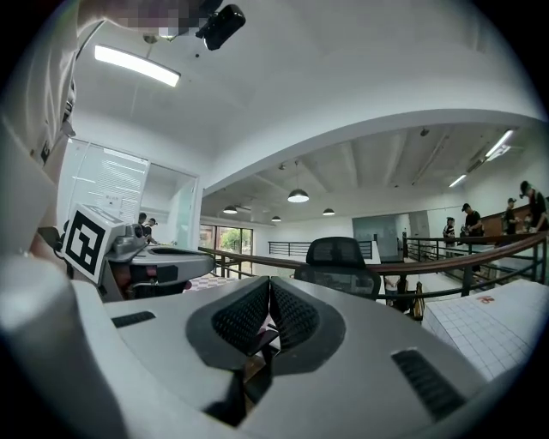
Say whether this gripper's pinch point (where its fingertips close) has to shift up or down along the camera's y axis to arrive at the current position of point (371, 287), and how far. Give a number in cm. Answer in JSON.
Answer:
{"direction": "down", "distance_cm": 33.7}

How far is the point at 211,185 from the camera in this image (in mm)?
2290

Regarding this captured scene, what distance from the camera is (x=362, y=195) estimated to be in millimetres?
5632

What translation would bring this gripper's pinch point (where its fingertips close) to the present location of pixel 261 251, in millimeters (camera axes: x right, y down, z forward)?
(-601, 2262, 8024)

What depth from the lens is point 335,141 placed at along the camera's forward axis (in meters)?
1.14

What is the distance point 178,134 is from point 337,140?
8.943 ft

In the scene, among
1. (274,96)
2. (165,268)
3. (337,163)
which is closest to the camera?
(165,268)

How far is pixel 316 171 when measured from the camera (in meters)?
4.42

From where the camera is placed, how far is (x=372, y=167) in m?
3.90

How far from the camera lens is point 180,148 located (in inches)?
80.38

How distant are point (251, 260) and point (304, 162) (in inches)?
139.03

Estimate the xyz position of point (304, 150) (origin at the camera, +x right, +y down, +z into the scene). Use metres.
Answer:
(0.379, -0.720, 1.330)

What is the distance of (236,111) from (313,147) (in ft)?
6.21

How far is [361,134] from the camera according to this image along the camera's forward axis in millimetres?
982

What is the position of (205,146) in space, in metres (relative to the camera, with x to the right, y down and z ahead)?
(-1.402, -1.492, 2.443)

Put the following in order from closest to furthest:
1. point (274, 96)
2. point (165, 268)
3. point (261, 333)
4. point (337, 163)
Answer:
point (165, 268) < point (261, 333) < point (274, 96) < point (337, 163)

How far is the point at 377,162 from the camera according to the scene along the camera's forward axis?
11.679 ft

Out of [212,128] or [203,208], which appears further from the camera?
[203,208]

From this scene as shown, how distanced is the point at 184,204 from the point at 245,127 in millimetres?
1947

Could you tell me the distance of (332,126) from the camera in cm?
101.4

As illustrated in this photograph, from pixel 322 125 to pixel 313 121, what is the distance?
142 mm

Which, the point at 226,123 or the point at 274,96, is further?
the point at 226,123

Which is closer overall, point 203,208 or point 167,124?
point 167,124

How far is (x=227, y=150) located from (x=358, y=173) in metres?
4.78

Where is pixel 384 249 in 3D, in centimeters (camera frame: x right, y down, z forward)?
(549.4, 166.6, 499.2)

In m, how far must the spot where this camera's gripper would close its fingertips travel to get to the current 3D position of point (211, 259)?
0.10

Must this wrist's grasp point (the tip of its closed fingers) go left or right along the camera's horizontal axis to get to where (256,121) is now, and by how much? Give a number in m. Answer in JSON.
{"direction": "left", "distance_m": 0.226}
